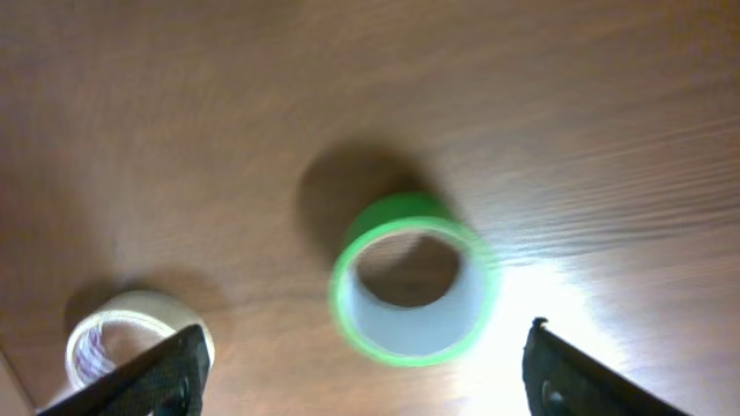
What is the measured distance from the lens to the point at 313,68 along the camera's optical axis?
223 mm

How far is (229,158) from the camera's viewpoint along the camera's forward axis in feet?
0.782

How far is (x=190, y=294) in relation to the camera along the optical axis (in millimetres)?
265

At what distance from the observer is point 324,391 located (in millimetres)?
285

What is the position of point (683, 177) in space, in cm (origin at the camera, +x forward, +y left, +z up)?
(23.6, -20.2, 1.9)

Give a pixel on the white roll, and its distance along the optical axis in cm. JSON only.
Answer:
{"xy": [116, 335], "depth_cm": 27.5}

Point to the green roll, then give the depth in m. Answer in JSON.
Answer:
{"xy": [413, 288], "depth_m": 0.259}

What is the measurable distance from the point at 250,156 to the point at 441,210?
0.408ft

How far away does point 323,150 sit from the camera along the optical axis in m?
0.236

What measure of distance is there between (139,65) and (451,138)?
0.638 feet

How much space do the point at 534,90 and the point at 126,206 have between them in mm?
271

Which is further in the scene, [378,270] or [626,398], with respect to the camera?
[378,270]

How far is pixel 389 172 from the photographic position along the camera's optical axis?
0.239m

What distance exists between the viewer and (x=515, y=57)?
0.719 ft

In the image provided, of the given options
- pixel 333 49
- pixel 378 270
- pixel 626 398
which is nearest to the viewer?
pixel 626 398

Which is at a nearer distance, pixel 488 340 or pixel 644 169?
pixel 644 169

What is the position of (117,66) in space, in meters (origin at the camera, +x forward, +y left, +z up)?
(0.225, 0.151, 0.085)

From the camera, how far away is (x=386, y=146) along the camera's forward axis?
23.4 centimetres
